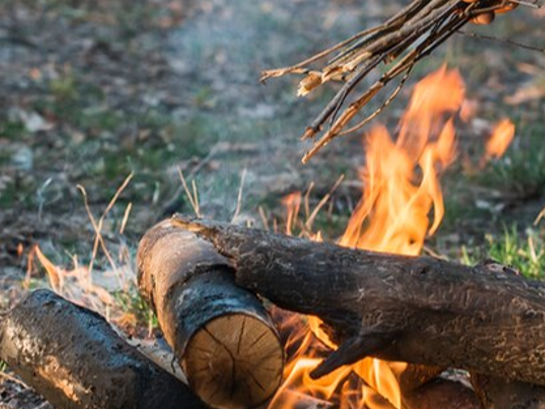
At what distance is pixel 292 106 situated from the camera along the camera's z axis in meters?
6.28

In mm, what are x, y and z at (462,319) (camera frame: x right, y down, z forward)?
(393, 238, 2604)

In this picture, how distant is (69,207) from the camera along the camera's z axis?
483cm

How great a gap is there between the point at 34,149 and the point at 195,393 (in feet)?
10.0

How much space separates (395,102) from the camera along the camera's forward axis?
653 centimetres

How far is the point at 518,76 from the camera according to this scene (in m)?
6.91

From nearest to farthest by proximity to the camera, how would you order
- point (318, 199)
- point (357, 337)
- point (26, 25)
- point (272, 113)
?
point (357, 337), point (318, 199), point (272, 113), point (26, 25)

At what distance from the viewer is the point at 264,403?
102 inches

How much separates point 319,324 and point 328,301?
159 millimetres

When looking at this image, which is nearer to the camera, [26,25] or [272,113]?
[272,113]

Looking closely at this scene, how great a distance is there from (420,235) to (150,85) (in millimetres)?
3748

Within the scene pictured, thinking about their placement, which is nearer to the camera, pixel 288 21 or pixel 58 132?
pixel 58 132

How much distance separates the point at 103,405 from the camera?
263 cm

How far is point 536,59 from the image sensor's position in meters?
7.19

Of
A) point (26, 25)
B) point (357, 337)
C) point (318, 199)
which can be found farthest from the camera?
point (26, 25)

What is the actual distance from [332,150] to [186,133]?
0.67m

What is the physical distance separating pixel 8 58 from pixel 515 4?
4.65 metres

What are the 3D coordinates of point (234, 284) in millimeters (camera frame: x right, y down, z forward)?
(-79, 166, 2623)

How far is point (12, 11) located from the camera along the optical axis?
25.7 ft

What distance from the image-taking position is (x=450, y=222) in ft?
15.4

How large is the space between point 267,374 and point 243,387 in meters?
0.06

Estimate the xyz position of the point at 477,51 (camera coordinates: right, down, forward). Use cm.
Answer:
(121, -90, 733)

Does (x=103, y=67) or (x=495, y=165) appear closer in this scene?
(x=495, y=165)
